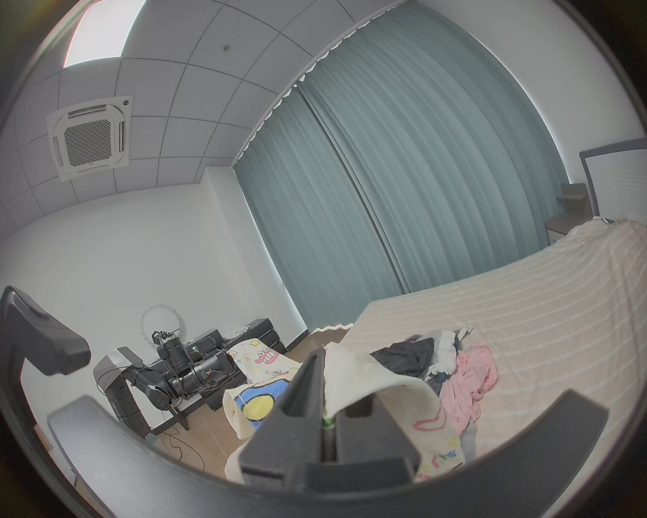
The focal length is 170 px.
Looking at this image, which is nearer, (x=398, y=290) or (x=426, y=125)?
(x=426, y=125)

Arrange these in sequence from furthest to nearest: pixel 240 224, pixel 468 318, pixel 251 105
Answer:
pixel 240 224, pixel 251 105, pixel 468 318

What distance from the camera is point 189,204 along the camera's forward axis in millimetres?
2161

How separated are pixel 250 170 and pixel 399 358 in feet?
9.00

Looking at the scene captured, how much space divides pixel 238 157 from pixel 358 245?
2.31m

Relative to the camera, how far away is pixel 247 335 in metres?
1.93

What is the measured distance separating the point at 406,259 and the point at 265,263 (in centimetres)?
184.2

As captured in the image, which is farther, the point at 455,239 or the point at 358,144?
the point at 358,144

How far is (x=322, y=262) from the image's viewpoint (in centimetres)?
200.9

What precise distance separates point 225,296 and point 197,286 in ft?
1.34

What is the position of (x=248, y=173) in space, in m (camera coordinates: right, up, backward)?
(-1.116, 1.270, -2.312)

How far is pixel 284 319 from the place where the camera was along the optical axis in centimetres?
236.7

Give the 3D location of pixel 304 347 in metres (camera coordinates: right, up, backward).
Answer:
(-0.257, -1.184, -2.176)

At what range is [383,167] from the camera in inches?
52.33

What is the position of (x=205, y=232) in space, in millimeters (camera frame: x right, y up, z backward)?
(-1727, 389, -2234)

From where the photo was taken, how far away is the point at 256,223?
2504 millimetres

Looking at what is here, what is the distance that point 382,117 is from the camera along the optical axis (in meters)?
1.18

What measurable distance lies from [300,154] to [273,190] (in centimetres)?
60.2

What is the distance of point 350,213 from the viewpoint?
5.341ft

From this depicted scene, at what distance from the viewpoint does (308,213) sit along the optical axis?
1.92 meters

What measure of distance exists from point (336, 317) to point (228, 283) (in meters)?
1.56

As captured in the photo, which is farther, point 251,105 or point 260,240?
point 260,240

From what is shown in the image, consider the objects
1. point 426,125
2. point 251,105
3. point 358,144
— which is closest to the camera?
point 426,125
